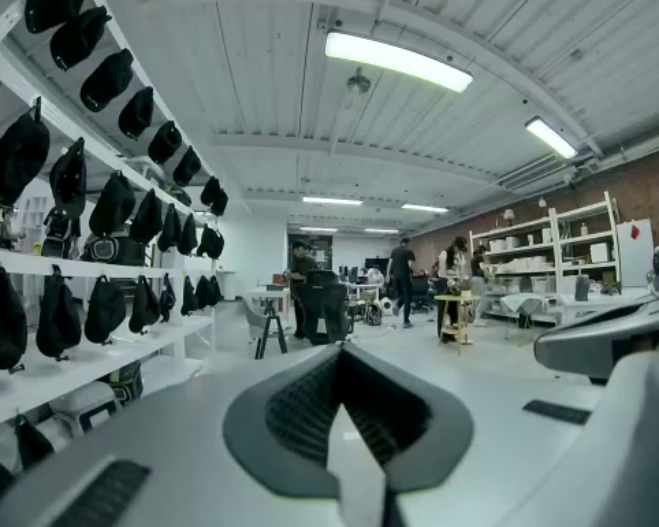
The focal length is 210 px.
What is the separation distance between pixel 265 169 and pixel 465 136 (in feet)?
11.045

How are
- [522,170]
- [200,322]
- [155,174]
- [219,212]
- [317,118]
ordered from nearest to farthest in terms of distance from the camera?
[155,174] < [200,322] < [219,212] < [317,118] < [522,170]

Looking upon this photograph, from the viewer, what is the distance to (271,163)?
3.299 meters

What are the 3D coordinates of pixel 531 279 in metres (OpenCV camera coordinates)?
(3.835, 0.403, 2.959)

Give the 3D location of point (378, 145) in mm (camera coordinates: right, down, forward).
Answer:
(723, -1767, 2751)

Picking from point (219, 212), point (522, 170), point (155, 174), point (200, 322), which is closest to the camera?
point (155, 174)

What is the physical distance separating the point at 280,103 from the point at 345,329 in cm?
261.3

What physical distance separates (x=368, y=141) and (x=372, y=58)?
1.665 meters

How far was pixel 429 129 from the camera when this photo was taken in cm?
225.7

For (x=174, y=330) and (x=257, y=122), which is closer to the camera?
(x=174, y=330)

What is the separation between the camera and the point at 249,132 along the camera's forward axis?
2428mm

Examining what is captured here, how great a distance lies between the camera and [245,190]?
447.2 centimetres

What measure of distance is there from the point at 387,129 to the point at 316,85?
44.91 inches

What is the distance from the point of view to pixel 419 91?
1.625m

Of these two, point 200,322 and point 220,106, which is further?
point 220,106

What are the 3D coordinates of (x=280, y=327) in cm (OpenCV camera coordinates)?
(-46.4, 61.8, 192.9)

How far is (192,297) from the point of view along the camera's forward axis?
1.229 m

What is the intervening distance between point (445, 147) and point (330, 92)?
78.08 inches

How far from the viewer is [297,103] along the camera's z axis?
1.933 meters

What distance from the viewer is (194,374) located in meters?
1.346

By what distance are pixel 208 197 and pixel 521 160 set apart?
479.0cm

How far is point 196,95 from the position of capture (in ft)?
5.310

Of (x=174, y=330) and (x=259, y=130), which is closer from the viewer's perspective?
(x=174, y=330)
